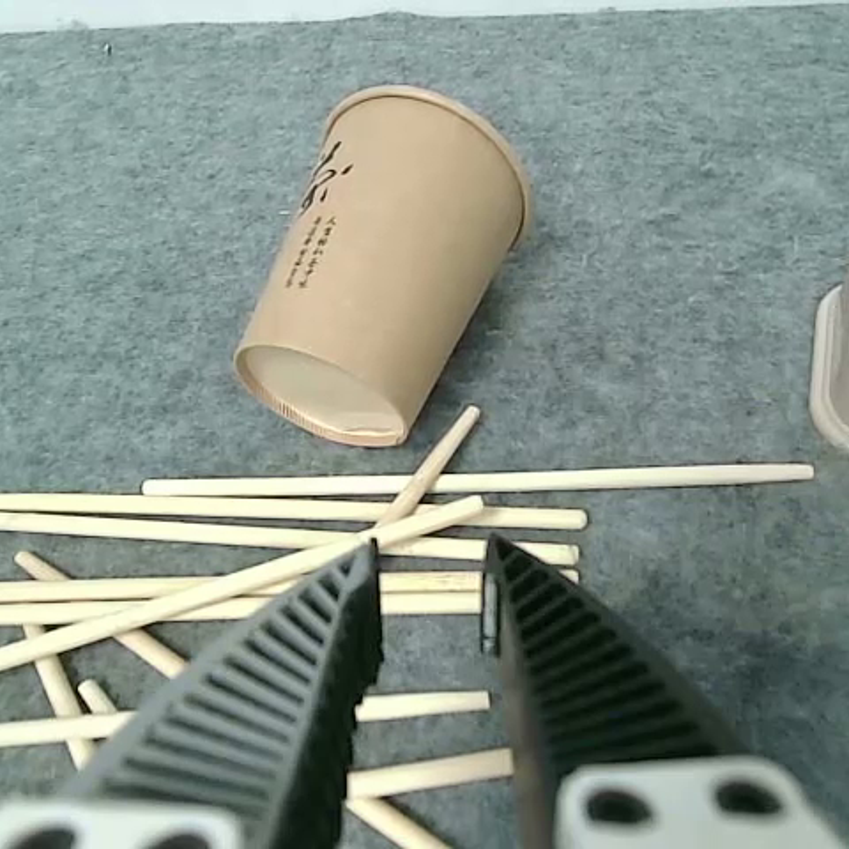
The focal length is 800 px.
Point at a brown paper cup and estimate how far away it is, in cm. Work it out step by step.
Location: (414, 211)
Edge pixels: (301, 426), (461, 106)
Size in pixels = sqrt((461 - 301)^2 + (426 - 106)^2) = 358 px
Real size ≈ 10.0 cm
Depth = focal length * real size / size in pixels = 800 * 10.0 / 358 = 22.3 cm
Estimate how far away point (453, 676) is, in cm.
19.5
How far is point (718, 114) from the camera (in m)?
0.30
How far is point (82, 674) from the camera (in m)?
0.20
